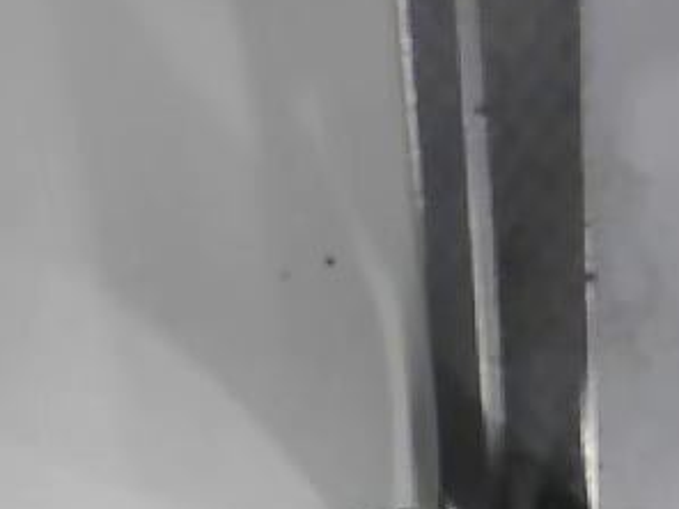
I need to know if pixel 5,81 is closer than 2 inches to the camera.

No

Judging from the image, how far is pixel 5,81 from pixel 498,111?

1.8 inches

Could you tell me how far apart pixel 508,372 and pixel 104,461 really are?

1.7 inches

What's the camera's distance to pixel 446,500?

4.8 inches

